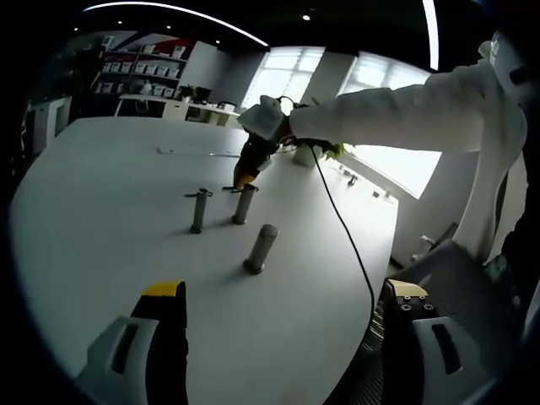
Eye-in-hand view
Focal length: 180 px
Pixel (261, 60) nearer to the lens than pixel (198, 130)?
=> No
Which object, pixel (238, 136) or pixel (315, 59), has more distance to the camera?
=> pixel (315, 59)
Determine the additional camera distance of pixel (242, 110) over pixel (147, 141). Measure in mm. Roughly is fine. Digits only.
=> 3490
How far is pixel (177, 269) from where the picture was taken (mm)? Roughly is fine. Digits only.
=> 166
